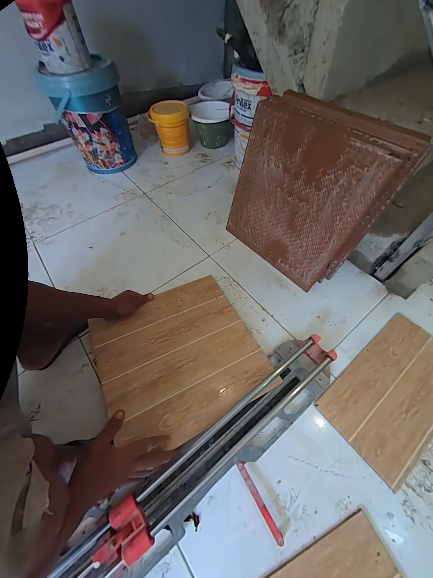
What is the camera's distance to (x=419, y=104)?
24.38 inches

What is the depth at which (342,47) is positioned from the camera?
55.9cm

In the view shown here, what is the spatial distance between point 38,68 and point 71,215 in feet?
1.944

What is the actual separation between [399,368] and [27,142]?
6.360 feet

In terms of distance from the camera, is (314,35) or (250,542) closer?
(250,542)

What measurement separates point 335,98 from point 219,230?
531 millimetres

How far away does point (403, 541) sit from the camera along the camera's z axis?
1.405 ft

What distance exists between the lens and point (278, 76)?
0.700 m

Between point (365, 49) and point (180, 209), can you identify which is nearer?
point (365, 49)

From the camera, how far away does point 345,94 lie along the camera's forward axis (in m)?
0.652

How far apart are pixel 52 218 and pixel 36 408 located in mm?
785

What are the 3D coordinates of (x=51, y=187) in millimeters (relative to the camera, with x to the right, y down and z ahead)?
(-807, -496, 1091)

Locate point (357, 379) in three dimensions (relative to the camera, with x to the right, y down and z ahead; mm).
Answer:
(368, 237, 582)

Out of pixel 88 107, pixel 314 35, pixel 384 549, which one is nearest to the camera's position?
pixel 384 549

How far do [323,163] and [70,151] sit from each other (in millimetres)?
1339

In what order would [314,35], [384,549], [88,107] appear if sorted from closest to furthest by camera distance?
1. [384,549]
2. [314,35]
3. [88,107]

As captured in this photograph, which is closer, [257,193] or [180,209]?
[257,193]

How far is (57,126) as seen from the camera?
120.7 centimetres

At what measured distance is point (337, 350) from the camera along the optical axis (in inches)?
24.83

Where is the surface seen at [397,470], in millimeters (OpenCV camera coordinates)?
(388, 388, 476)

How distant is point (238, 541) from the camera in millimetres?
435

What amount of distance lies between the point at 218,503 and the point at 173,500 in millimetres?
95

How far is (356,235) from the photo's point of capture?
24.40 inches
